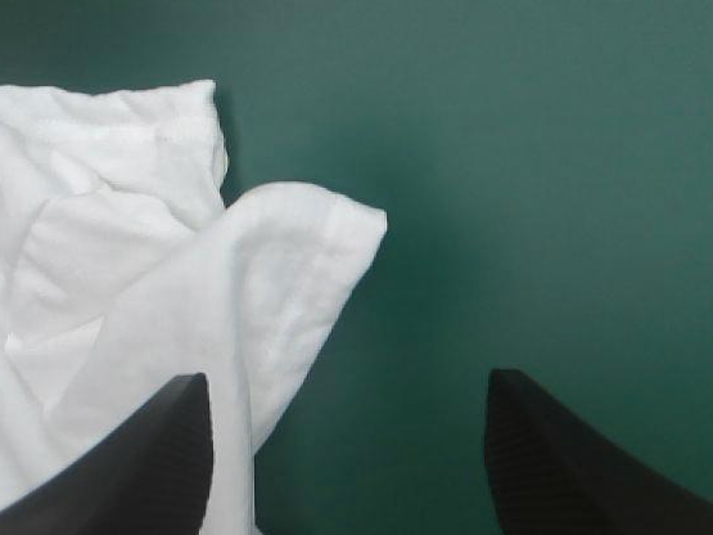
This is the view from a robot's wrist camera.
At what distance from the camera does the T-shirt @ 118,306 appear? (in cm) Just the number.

22.3

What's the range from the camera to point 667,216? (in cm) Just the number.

23.1

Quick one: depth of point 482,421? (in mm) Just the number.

243

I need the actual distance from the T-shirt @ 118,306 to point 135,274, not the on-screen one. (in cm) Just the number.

1.4

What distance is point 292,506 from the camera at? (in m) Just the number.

0.250

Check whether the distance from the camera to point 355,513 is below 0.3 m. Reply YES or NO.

YES

